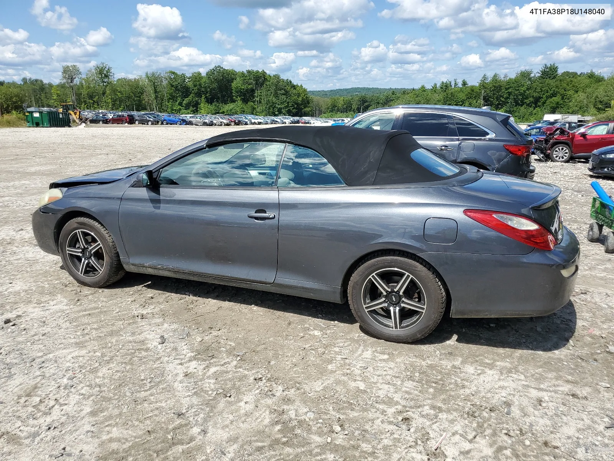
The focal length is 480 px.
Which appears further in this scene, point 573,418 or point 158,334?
point 158,334

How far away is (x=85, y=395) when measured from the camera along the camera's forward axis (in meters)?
3.07

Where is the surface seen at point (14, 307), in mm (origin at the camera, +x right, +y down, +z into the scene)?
(-2675, 704, 4371)

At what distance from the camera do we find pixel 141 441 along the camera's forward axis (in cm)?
266

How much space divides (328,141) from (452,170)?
115 centimetres

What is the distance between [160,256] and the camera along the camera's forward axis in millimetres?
4406

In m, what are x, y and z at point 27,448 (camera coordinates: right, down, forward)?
(-1.53, 1.19, 2.61)

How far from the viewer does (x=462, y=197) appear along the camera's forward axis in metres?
3.47

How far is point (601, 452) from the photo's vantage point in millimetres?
2539

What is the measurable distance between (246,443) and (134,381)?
1.02 meters

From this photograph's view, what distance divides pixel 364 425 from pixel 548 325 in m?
2.13

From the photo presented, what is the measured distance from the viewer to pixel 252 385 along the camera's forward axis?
10.5 feet

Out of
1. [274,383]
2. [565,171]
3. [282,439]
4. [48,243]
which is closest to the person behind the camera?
[282,439]

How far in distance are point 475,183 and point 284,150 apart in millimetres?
1584

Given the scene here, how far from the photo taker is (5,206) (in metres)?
8.85

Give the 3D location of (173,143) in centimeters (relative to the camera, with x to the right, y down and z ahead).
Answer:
(-706, -462, 2527)

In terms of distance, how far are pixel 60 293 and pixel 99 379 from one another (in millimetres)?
1835

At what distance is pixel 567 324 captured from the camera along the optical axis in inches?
159

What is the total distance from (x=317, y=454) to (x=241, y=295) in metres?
2.31

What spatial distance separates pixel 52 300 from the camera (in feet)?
14.9

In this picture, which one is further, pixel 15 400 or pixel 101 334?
pixel 101 334

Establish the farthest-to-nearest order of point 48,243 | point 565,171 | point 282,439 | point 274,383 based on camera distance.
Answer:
point 565,171, point 48,243, point 274,383, point 282,439
